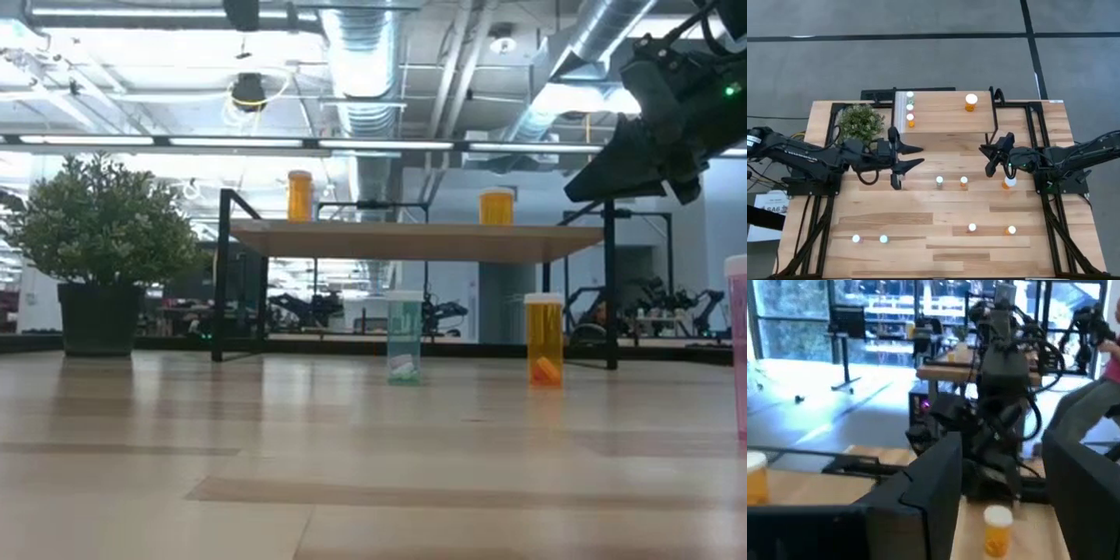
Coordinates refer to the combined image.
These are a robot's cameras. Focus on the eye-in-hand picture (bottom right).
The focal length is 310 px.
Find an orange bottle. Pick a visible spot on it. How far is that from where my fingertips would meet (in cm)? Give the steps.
Where the fingertips would meet: pixel (1002, 445), depth ≈ 11.0 cm
Orange bottle: pixel (997, 530), depth ≈ 48.6 cm
Ahead = object depth - fingertip depth = 48.6 - 11.0 = 37.6 cm
Right of the fingertips ≈ 2.8 cm
Down from the fingertips ≈ 20.0 cm
Total distance = √(ahead² + right² + down²) = √(37.6² + 2.8² + 20.0²) = 42.7 cm
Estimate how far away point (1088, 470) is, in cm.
7.4
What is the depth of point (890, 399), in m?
3.73
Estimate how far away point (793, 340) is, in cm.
456.8
